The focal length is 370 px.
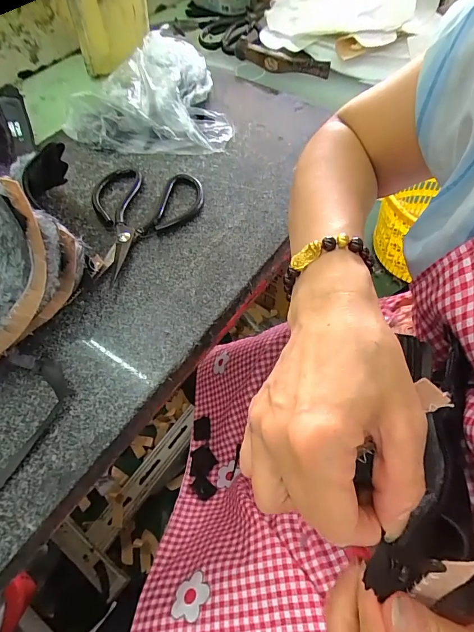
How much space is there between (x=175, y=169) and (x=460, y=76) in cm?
29.5

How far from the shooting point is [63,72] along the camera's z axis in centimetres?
57.1

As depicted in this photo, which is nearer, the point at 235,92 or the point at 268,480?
the point at 268,480

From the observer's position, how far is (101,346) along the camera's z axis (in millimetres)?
307

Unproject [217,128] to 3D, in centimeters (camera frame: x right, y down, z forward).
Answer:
(-2.4, -23.5, 45.9)

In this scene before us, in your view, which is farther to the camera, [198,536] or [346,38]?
[346,38]

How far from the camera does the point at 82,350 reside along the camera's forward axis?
1.000ft

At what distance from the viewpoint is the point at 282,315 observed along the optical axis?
112.5 cm

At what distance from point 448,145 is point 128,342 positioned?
0.883 ft

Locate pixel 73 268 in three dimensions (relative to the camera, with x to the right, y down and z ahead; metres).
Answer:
(-0.139, -0.040, 0.311)

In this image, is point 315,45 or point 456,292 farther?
point 315,45

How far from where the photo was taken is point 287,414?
16.7 centimetres

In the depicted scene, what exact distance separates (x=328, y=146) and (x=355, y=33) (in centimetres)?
37.9

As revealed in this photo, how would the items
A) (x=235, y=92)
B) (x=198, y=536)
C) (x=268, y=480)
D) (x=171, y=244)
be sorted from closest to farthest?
(x=268, y=480) → (x=171, y=244) → (x=198, y=536) → (x=235, y=92)

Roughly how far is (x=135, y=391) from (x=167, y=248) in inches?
5.84

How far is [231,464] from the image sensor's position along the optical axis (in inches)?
20.22

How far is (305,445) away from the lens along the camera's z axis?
150mm

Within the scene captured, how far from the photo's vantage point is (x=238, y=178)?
0.414 m

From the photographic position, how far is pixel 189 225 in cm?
37.8

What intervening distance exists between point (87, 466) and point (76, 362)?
84 millimetres

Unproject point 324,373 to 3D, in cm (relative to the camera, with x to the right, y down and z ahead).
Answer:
(4.0, 2.6, 16.7)

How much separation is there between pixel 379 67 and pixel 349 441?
0.580m

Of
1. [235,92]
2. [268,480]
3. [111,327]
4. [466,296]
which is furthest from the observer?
[235,92]
